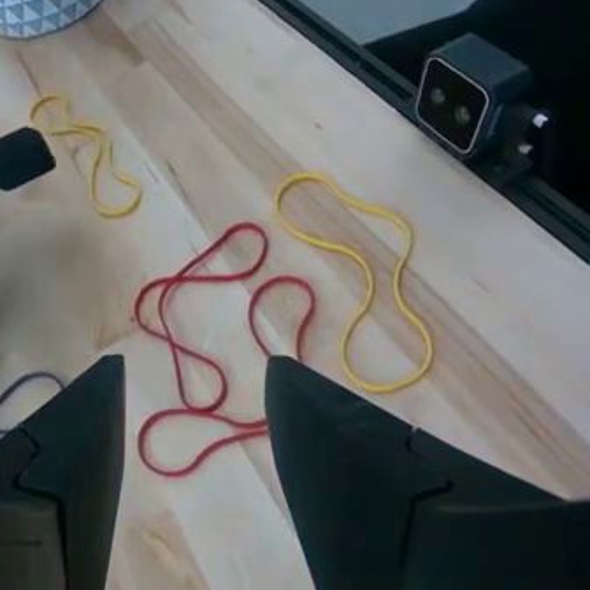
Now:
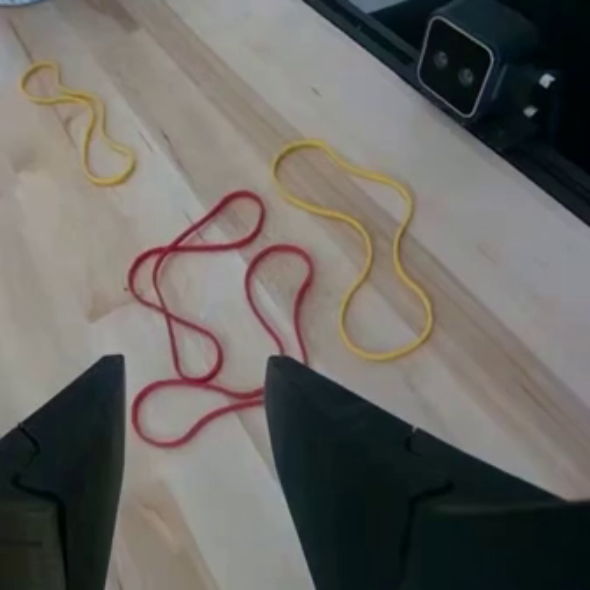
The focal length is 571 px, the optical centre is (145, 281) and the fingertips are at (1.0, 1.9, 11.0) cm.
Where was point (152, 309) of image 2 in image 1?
[158, 339]
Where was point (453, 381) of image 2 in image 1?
[453, 413]
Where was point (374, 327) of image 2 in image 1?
[375, 359]
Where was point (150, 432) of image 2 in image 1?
[156, 462]
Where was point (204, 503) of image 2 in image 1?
[209, 532]
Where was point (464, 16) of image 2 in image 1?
[460, 58]
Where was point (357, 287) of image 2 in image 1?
[358, 319]
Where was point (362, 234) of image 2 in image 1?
[363, 266]
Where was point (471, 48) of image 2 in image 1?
[467, 88]
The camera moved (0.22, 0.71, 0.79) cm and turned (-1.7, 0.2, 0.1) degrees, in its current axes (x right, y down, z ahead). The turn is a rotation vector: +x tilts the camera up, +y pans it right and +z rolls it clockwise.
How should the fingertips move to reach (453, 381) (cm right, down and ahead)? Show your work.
Same point in image 1: (453, 413)
Lens distortion: small, but the parallax is too slight for a reliable depth
Depth by eye ~ 24.7 cm
Right of the camera ~ 13.5 cm
Down from the camera ~ 4.4 cm
From the fingertips = (right, down, depth) - fingertips = (13.5, 4.4, 24.7) - (1.0, 1.9, 11.0) = (12.5, 2.5, 13.7) cm
If I closed now, would that point be between the fingertips? no
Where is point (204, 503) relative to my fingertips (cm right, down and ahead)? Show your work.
Same point in image 1: (209, 532)
Lens distortion: small
Corrected for the turn = (209, 532) rotated by (1.7, -0.2, -0.1) degrees = (207, 512)
Disparity in y = 512 - 503 = 9 px, too small to triangulate
Depth by eye ~ 25.2 cm
Right of the camera = (x - centre x) * depth / focal length = (204 - 145) * 25.2 / 571 = 2.6 cm
Down from the camera = (y - centre y) * depth / focal length = (503 - 281) * 25.2 / 571 = 9.8 cm
From the fingertips = (right, down, depth) - fingertips = (2.6, 9.8, 25.2) - (1.0, 1.9, 11.0) = (1.6, 7.9, 14.2) cm
If I closed now, would that point be between the fingertips? no
